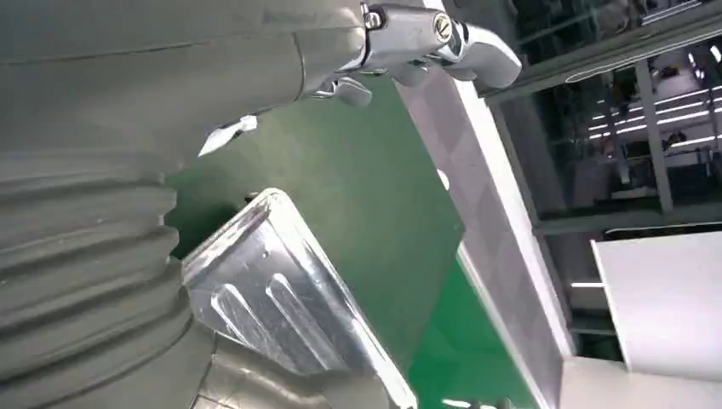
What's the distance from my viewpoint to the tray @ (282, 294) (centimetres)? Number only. 32.7
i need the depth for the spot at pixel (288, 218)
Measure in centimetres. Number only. 33.0
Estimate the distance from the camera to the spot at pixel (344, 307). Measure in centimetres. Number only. 37.2
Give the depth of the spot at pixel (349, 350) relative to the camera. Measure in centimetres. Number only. 37.6
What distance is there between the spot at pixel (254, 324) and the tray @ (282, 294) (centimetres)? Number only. 3.5
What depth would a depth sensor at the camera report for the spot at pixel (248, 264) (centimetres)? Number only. 30.4
